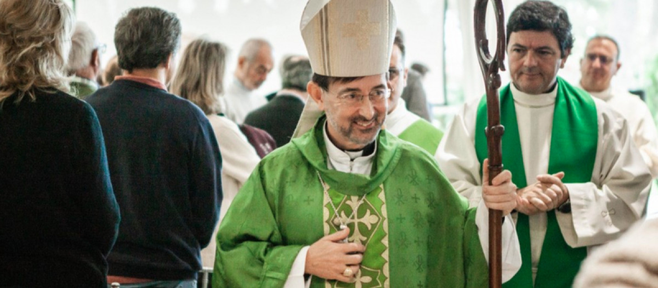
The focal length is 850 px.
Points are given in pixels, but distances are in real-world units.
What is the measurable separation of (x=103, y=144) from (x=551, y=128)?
1.69 meters

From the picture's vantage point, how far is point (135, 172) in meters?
3.09

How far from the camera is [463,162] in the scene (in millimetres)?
3189

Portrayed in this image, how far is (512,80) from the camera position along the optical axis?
328cm

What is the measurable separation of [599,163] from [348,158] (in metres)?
1.12

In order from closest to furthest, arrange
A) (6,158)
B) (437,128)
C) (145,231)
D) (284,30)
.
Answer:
(6,158), (145,231), (437,128), (284,30)

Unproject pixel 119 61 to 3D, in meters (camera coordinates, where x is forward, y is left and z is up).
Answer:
(3.20, 0.79, 0.31)

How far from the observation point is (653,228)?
0.98 metres

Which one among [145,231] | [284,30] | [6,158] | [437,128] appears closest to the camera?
[6,158]

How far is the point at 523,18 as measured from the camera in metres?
3.14

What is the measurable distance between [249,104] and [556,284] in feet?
11.6

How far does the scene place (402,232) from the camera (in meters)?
2.55

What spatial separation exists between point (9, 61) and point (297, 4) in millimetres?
6805

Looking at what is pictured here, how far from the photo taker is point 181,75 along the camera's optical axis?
4.07 meters

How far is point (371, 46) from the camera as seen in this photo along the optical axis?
262 centimetres

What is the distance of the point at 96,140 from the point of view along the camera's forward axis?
2547 mm

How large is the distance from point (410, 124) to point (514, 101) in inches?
21.3

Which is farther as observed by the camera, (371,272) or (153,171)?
(153,171)

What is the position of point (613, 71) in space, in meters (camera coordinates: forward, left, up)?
(5.59, -1.87, 0.48)

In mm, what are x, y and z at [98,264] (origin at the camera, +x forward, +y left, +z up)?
(2607, 703, -367)

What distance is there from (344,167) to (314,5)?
0.51 metres

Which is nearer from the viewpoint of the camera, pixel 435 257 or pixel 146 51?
pixel 435 257

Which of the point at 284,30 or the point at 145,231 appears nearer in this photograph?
the point at 145,231
